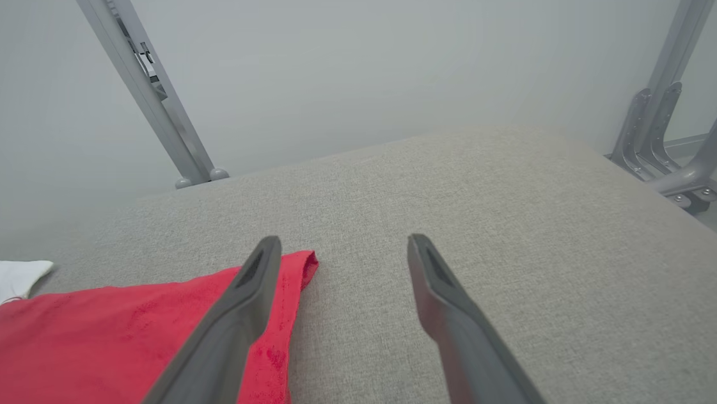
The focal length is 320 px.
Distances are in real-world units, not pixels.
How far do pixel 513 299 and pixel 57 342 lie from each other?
1.060ft

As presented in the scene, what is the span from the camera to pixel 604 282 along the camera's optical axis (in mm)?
213

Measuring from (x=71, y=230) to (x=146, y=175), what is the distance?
1.104 feet

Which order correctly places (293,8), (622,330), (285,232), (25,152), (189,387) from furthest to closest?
(25,152) → (293,8) → (285,232) → (622,330) → (189,387)

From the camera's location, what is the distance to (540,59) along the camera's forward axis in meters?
0.622

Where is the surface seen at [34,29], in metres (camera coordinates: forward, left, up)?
(0.472, 0.528, 0.283)

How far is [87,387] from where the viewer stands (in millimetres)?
179

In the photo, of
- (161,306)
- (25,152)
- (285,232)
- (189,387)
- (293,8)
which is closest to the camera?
(189,387)

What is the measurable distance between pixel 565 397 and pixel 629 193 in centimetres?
20.5

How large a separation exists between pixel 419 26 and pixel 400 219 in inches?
16.98

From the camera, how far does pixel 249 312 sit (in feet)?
0.250

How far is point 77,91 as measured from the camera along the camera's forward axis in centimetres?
53.6

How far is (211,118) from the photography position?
0.614m

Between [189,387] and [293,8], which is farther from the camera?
[293,8]

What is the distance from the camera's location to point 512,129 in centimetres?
40.1

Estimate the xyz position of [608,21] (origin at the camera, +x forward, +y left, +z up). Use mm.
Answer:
(593, -453, 327)

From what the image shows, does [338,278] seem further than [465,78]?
No

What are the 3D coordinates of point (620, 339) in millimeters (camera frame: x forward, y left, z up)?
(182, -152, -79)

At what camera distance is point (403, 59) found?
59.2cm

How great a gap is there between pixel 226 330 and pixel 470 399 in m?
0.053

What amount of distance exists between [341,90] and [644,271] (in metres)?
0.525

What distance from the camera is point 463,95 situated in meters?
0.647

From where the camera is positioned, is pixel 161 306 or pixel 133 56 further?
pixel 133 56
